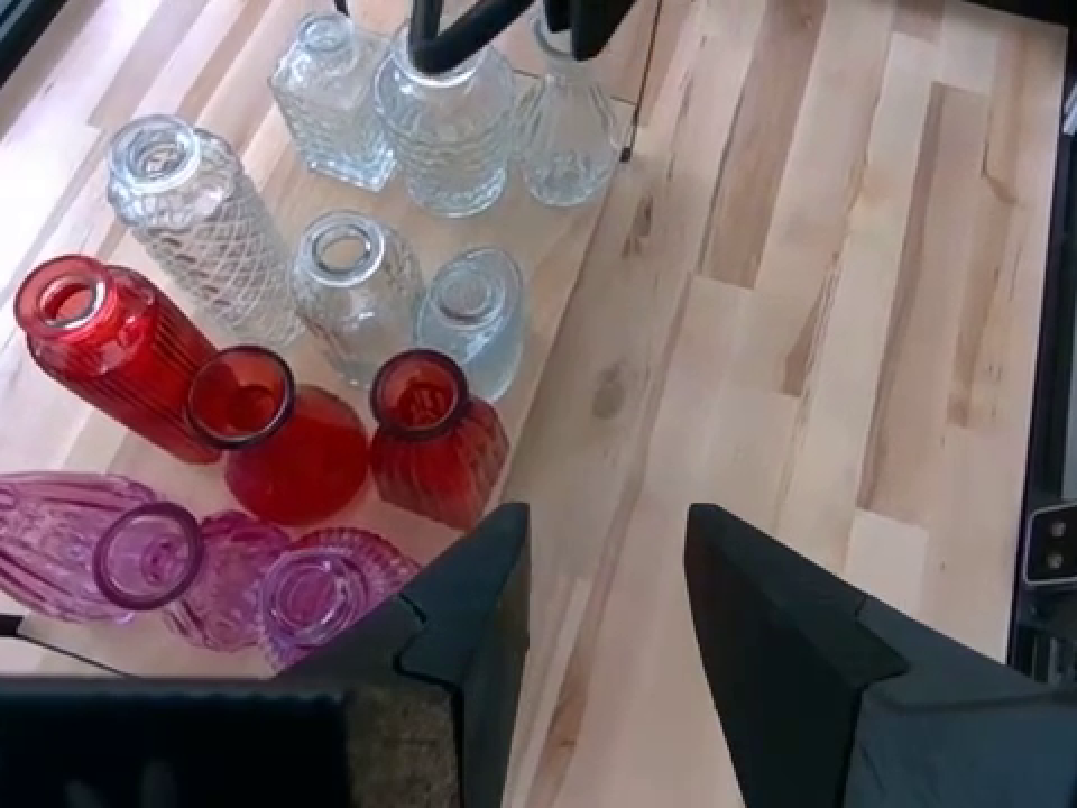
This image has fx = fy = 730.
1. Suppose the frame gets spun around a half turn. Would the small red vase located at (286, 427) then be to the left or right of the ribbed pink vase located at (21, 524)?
left
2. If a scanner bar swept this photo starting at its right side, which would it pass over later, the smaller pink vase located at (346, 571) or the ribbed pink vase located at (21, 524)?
the ribbed pink vase
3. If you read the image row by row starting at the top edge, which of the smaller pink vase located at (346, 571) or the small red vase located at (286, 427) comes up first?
the small red vase
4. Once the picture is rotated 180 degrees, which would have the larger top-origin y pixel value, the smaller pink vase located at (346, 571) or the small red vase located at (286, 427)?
the small red vase
